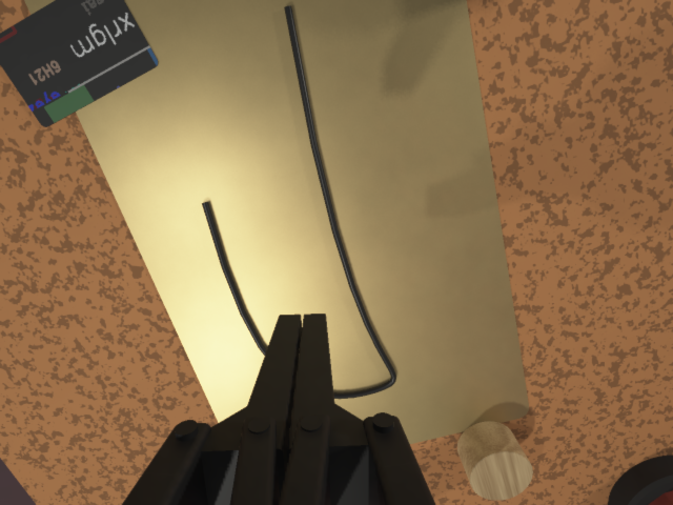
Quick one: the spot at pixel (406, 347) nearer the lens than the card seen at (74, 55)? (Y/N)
N
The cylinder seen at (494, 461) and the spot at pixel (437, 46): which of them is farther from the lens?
the cylinder seen at (494, 461)
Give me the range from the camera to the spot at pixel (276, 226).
27.1 cm
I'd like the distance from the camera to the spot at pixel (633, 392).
32.0 cm
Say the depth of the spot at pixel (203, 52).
23.7 cm
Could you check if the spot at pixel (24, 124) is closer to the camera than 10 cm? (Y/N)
N
